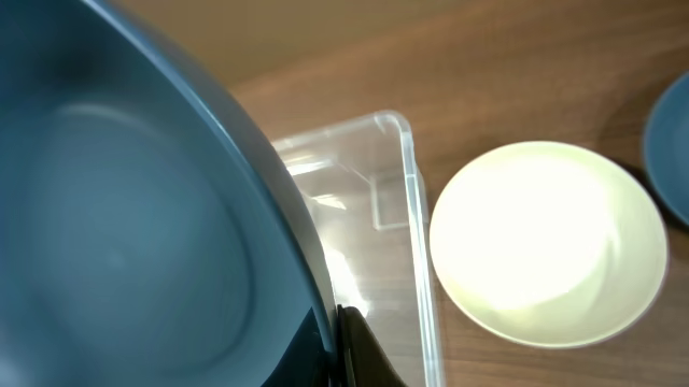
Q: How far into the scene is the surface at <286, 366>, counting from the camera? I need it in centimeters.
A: Around 6.1 cm.
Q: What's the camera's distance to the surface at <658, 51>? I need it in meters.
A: 0.380 m, roughly.
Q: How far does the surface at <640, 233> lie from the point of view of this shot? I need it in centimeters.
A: Depth: 32.3 cm.
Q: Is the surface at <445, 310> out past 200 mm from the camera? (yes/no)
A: Yes.
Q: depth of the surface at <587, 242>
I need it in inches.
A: The depth is 14.3 in.
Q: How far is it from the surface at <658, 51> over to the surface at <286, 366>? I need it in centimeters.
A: Around 51.4 cm, point to point.
